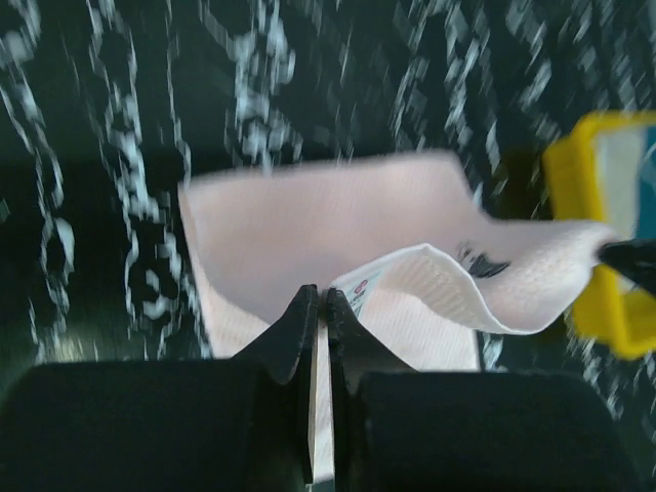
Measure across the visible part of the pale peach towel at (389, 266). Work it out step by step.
Physical span: about 27.2 cm
Opposite edges: (197, 282), (597, 249)
Span in the image = sqrt((597 - 197)^2 + (282 - 249)^2) = 401 px
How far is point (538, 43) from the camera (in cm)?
47.6
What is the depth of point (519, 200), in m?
0.441
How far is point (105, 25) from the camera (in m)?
0.302
